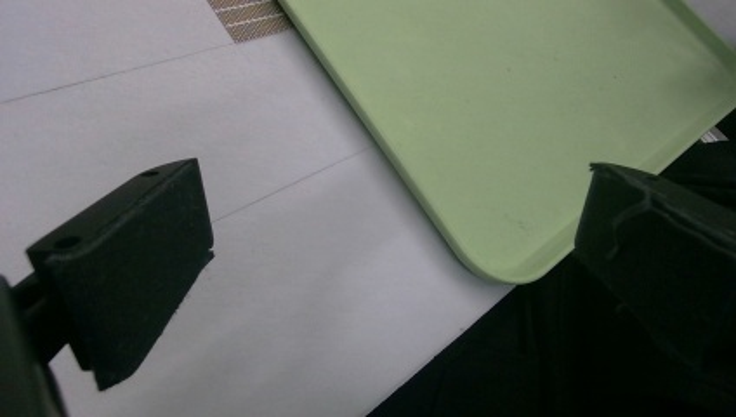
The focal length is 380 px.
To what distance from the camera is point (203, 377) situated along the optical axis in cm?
14.3

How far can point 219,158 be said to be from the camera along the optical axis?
18.2 cm

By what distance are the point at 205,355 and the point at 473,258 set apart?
0.425 feet

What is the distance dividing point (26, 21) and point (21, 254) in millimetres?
119

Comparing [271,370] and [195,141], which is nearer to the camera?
[271,370]

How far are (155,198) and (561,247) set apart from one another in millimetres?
206

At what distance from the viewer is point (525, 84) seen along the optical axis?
0.265 metres

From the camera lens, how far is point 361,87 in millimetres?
221

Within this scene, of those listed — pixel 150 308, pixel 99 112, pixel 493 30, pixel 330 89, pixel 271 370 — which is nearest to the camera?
pixel 150 308

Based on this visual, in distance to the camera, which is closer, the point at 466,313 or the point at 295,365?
the point at 295,365

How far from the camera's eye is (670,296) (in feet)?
0.215

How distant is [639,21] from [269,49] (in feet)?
1.136

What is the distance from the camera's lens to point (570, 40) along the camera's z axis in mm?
302

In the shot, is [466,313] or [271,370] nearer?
[271,370]

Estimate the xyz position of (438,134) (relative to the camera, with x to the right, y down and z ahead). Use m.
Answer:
(0.043, -0.043, 0.224)

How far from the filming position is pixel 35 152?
15.8 centimetres

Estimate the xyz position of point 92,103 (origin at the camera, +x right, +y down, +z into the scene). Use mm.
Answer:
(-128, -49, 174)

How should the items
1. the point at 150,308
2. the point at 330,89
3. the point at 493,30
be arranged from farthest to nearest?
the point at 493,30 → the point at 330,89 → the point at 150,308

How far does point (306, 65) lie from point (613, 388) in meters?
0.245

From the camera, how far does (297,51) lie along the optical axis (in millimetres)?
224

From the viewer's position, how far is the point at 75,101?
17.2cm

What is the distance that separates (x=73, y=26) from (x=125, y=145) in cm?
7.4

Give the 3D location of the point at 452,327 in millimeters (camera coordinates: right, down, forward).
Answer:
(42, 58, 182)
